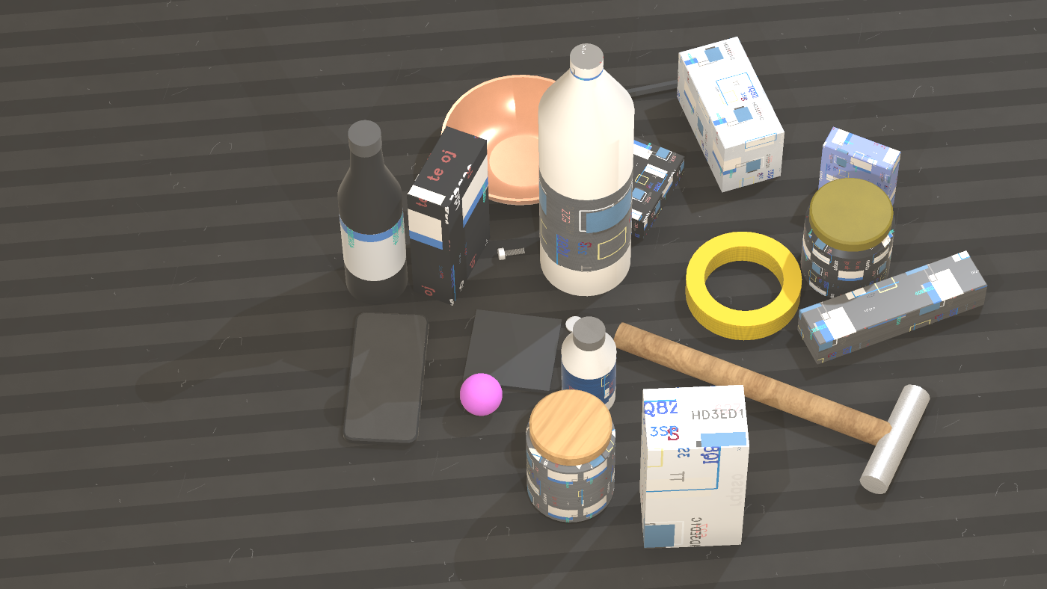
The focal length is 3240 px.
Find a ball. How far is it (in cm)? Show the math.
Position in the image: (481, 394)
Opposite edges: (481, 373), (481, 415)
Apparent size = 415 - 373 = 42 px
Physical size ≈ 3.9 cm
Distance from the camera = focal length × physical size / apparent size = 3240 × 3.9 / 42 = 300.9 cm
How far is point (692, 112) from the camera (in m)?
3.21
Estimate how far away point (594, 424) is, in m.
2.90
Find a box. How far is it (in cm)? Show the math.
Position in the image: (693, 466)
Opposite edges: (640, 469), (747, 464)
Apparent size = √((747 - 640)² + (469 - 464)²) = 107 px
Physical size ≈ 9.4 cm
Distance from the camera = focal length × physical size / apparent size = 3240 × 9.4 / 107 = 284.6 cm
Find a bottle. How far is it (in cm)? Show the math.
Position in the image: (585, 177)
Opposite edges: (538, 169), (632, 169)
Apparent size = 632 - 538 = 94 px
Physical size ≈ 8.6 cm
Distance from the camera = focal length × physical size / apparent size = 3240 × 8.6 / 94 = 296.4 cm
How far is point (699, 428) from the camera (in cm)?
282.9
